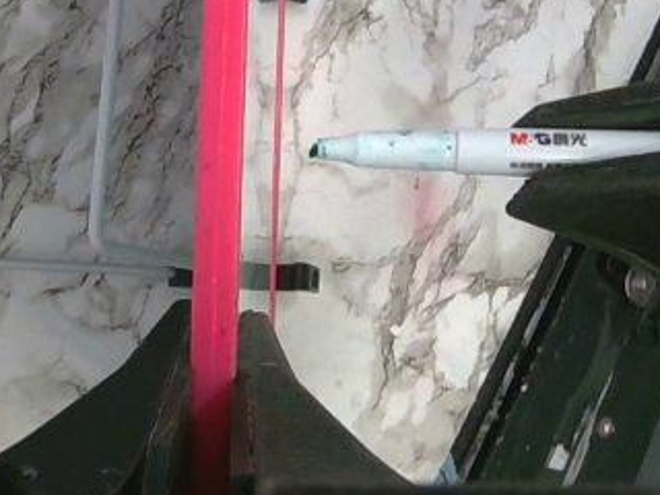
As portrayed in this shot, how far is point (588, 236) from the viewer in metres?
0.178

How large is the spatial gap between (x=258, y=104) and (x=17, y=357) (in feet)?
0.558

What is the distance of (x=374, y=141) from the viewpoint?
172 mm

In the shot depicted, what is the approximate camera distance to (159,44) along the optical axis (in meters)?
0.374

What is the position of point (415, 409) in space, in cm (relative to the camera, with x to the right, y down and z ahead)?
(4.7, 9.0, 46.2)

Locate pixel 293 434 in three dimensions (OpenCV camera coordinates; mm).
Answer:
(-4, 21, 90)

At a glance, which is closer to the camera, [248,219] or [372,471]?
[372,471]

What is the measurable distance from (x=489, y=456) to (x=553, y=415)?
0.058 metres

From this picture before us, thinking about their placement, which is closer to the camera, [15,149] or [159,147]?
[15,149]

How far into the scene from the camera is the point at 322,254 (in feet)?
1.401

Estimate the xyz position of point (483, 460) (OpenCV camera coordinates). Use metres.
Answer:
(0.090, 0.126, 0.491)

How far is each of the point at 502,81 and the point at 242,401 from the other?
1.426 feet

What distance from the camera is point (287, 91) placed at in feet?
1.363

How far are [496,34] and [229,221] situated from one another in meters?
0.427

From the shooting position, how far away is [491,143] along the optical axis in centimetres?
16.9

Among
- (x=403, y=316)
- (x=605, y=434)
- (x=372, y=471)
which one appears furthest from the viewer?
(x=605, y=434)

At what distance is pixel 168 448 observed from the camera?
0.084 metres

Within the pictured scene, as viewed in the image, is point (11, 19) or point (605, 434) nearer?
point (11, 19)

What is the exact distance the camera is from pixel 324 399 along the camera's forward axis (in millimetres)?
427

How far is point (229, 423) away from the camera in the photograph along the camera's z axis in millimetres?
92

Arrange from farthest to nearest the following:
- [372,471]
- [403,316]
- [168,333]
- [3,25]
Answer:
[403,316], [3,25], [168,333], [372,471]

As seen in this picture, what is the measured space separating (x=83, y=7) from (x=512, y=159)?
0.833 feet

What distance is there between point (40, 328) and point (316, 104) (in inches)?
7.18
